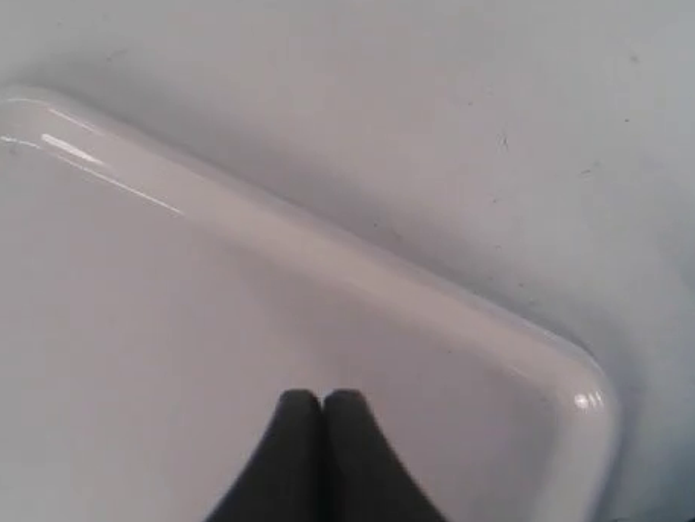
camera range to the spot at pixel (599,407)	29.1cm
larger camera distance the spot at pixel (69,227) or the spot at pixel (622,124)	the spot at pixel (622,124)
the spot at pixel (437,289) depth (from camera)	28.8cm
